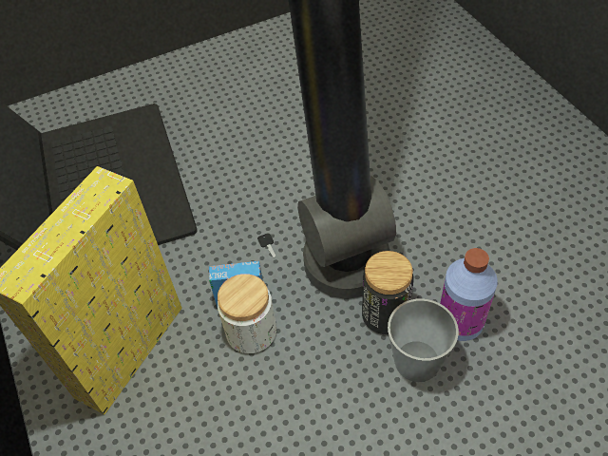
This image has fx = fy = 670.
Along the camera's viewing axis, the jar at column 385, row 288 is 86.6 cm out.
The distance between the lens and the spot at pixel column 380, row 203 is 91.5 cm.
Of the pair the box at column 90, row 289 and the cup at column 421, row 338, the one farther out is the cup.
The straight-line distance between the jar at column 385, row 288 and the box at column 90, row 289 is 36.4 cm.
